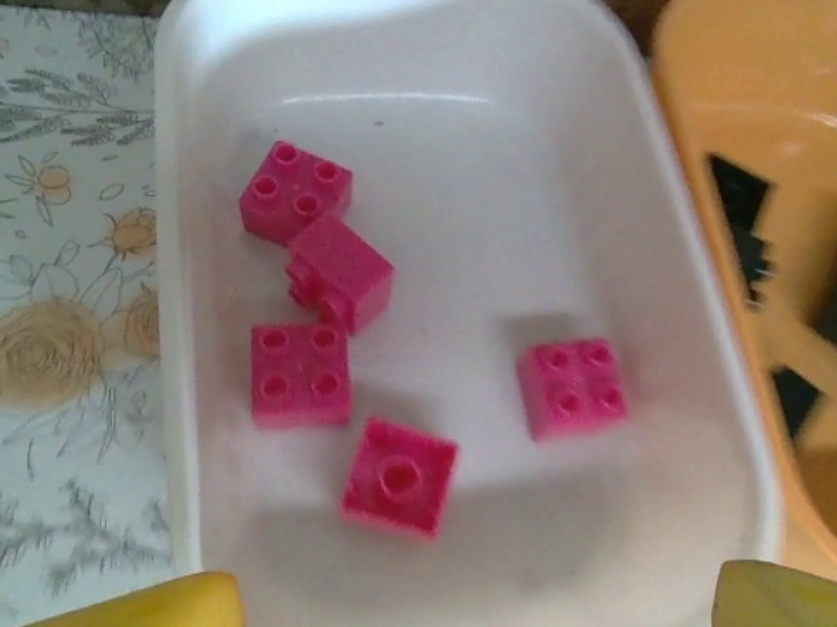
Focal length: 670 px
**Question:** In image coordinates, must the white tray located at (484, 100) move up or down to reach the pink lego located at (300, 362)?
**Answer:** Down

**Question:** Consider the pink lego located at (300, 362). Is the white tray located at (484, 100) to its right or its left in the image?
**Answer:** Right

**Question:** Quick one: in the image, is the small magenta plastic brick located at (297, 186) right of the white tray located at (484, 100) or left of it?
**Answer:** Left

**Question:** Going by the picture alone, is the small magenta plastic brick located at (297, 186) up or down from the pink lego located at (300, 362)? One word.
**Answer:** Up

